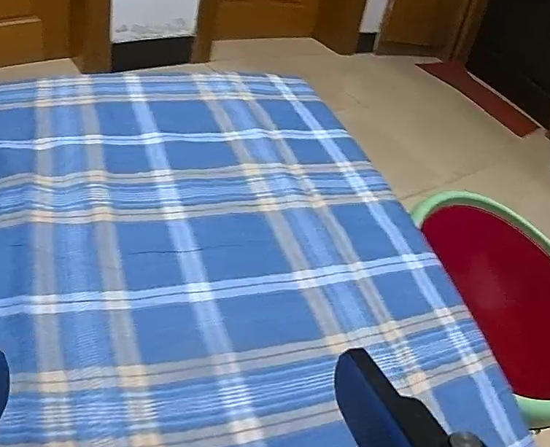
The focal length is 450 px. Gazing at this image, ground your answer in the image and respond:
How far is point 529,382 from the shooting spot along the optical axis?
1.449 feet

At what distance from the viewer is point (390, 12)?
227.7 centimetres

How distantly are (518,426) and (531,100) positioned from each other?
9.308ft

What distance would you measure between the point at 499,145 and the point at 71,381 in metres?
2.208

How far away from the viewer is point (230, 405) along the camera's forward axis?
206mm

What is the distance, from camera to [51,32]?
1.494m

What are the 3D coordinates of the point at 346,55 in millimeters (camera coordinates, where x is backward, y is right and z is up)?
(-2277, 411, 891)

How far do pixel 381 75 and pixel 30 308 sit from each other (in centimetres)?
225.8

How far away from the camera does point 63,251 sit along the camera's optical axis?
24.3 cm

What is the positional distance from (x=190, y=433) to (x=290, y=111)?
1.039 ft

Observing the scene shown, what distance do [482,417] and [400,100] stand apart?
6.433ft

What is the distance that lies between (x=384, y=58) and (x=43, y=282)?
8.278ft

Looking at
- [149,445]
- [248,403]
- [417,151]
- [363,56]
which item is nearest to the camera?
[149,445]

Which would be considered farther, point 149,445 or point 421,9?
point 421,9

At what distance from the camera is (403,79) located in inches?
88.35

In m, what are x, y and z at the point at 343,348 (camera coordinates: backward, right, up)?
(-0.248, 0.041, -0.070)

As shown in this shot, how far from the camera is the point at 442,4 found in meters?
2.440

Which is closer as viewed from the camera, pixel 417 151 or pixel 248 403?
pixel 248 403

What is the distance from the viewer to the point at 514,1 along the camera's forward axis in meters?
2.340

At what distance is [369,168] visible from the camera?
1.261ft

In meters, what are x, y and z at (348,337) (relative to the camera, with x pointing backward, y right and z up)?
(-0.254, 0.044, -0.065)

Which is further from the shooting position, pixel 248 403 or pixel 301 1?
pixel 301 1

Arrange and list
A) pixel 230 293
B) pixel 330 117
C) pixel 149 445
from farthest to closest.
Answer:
pixel 330 117
pixel 230 293
pixel 149 445
